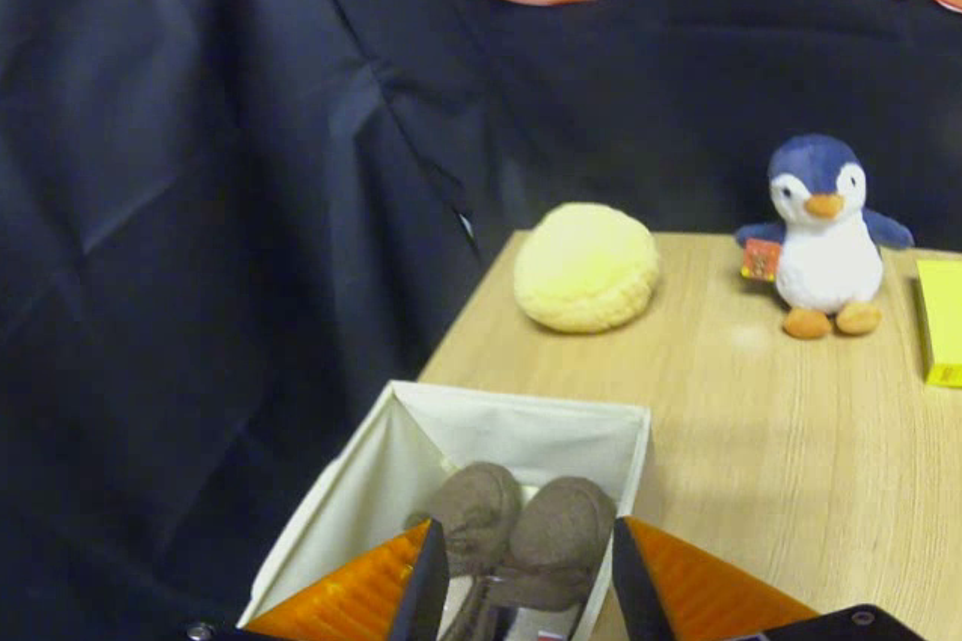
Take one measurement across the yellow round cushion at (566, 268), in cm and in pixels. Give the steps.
Physical span ≈ 15.7 cm
Opposite edges: (514, 268), (658, 268)
Apparent span = 658 − 514 = 144 px
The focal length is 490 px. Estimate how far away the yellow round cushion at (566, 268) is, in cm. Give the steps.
Depth = focal length × physical span / apparent span = 490 × 15.7 / 144 = 53.4 cm
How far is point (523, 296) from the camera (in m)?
0.55
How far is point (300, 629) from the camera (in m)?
0.08
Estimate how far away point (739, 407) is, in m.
0.45
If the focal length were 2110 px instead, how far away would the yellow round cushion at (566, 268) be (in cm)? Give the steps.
Depth = focal length × physical span / apparent span = 2110 × 15.7 / 144 = 230.0 cm
